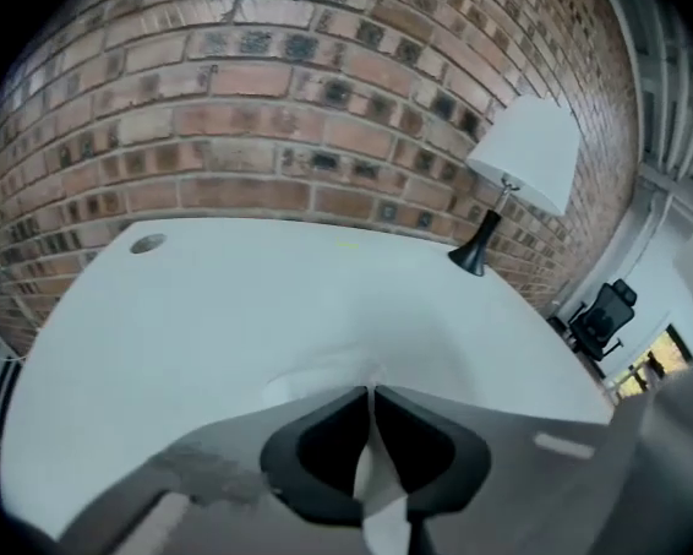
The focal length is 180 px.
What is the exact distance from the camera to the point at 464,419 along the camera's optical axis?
52mm

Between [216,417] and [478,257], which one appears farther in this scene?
[478,257]

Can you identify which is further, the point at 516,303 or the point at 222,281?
the point at 516,303

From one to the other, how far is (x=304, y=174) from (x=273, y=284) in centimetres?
21.4

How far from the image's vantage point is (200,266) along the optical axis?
0.195 metres

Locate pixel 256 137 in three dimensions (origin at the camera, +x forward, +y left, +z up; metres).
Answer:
(0.249, 0.145, 0.221)

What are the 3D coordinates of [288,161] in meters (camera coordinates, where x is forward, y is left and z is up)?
(0.283, 0.099, 0.194)

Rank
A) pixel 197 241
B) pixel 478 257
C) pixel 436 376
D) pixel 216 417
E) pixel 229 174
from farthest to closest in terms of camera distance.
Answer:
1. pixel 478 257
2. pixel 229 174
3. pixel 197 241
4. pixel 436 376
5. pixel 216 417

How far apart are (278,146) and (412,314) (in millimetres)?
323

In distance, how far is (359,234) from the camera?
35.9 cm

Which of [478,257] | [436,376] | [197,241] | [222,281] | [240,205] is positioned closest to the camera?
[436,376]

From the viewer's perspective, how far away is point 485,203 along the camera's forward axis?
41.1cm

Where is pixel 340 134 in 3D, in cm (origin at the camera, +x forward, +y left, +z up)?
(27.3, 1.4, 24.0)

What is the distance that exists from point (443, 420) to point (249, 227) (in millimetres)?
340

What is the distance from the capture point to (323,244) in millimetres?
294

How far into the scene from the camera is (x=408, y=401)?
7.7 cm

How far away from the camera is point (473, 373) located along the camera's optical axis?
5.88 inches

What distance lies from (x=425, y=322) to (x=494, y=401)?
112mm

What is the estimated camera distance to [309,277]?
219mm

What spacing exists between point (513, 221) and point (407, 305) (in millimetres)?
588

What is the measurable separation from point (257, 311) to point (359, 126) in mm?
321

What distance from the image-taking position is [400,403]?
76mm
